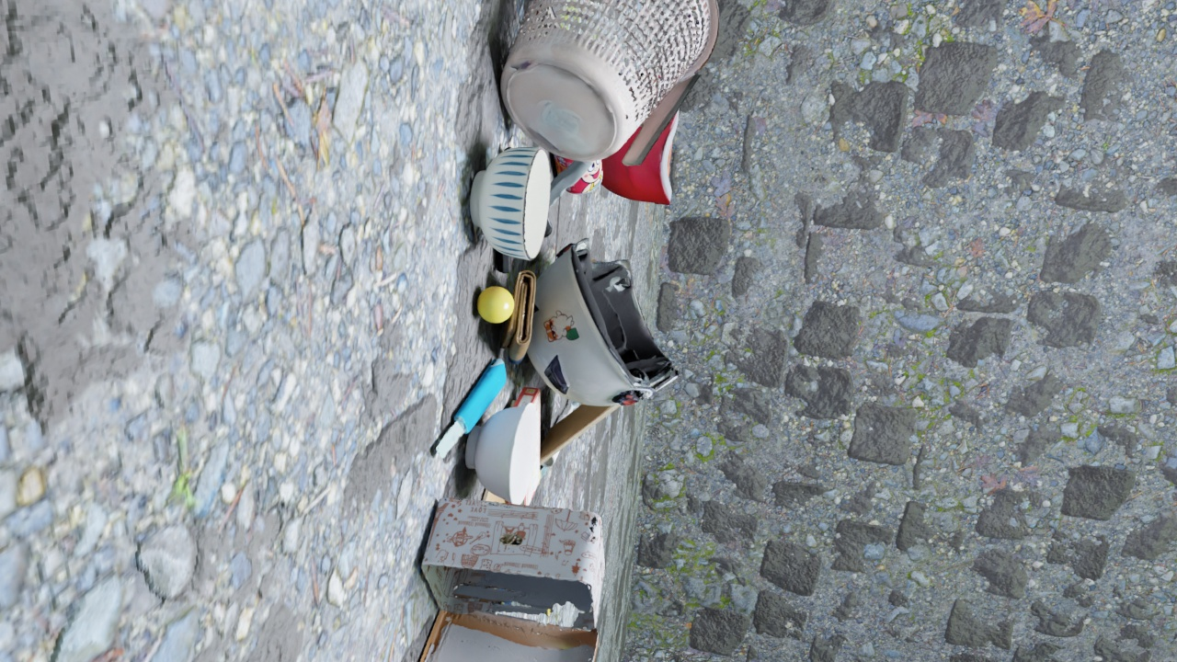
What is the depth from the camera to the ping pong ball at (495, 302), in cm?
92.2
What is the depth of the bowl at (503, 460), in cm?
96.3
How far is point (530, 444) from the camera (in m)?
1.128
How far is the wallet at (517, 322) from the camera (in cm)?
99.1
